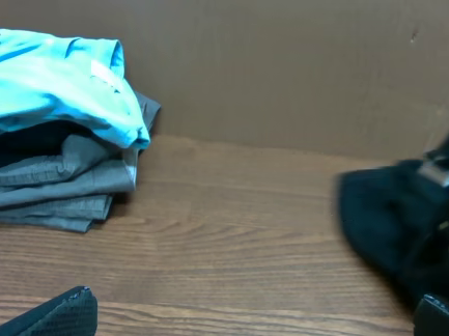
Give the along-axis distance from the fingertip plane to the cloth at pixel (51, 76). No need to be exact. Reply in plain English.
The approach depth from the fingertips to the cloth at pixel (51, 76) is about 30cm.

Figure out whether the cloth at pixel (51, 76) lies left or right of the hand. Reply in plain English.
To reach the cloth at pixel (51, 76), the hand has to go left.

